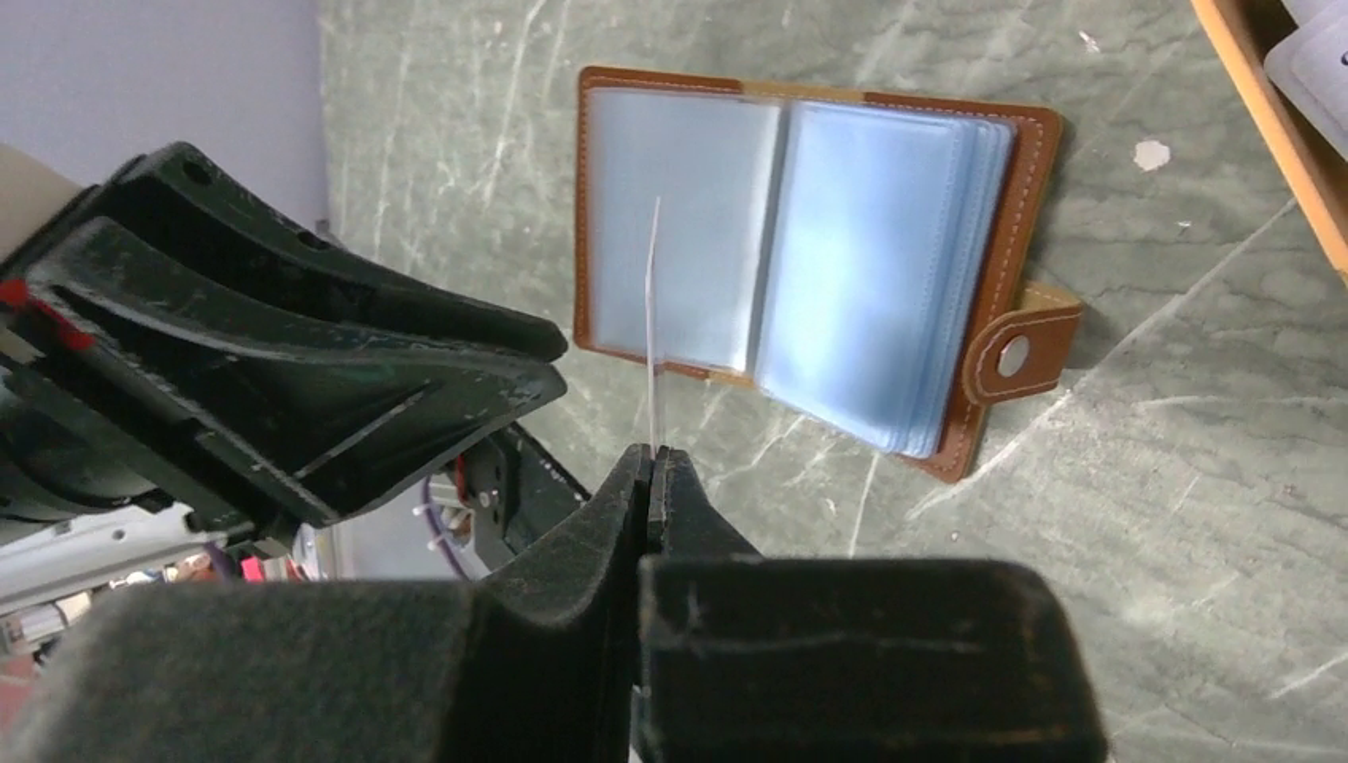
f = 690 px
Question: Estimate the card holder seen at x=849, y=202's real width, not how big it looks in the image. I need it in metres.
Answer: The breadth of the card holder seen at x=849, y=202 is about 0.099 metres.

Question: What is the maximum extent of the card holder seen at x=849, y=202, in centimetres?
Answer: Along its longest axis, the card holder seen at x=849, y=202 measures 16.1 centimetres.

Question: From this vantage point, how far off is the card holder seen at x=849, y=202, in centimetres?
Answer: The card holder seen at x=849, y=202 sits 19.7 centimetres from the camera.

